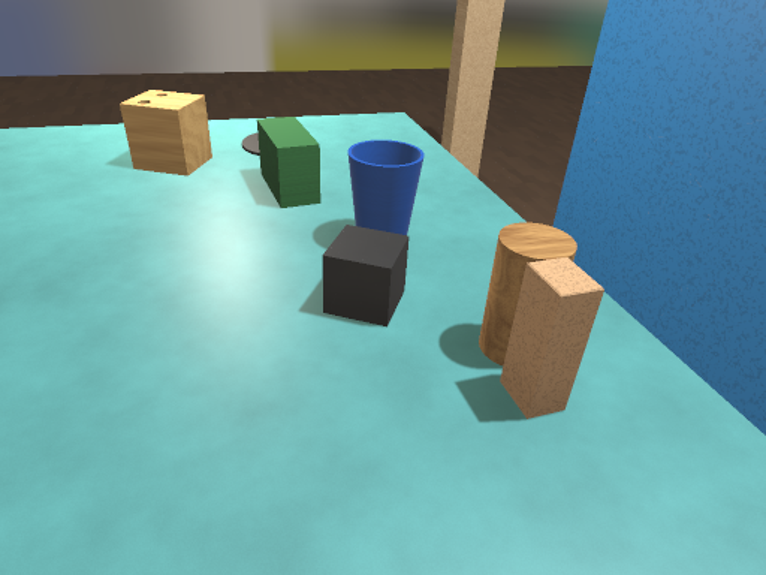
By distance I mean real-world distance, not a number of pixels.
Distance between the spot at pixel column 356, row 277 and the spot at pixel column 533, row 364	14.1 cm
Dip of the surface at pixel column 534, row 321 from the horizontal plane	90°
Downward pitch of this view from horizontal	34°
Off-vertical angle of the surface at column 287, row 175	1°
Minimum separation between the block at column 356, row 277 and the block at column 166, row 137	28.2 cm
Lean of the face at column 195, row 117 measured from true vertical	0°
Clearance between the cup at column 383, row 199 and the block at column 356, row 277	4.8 cm
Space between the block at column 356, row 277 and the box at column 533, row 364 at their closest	9.4 cm
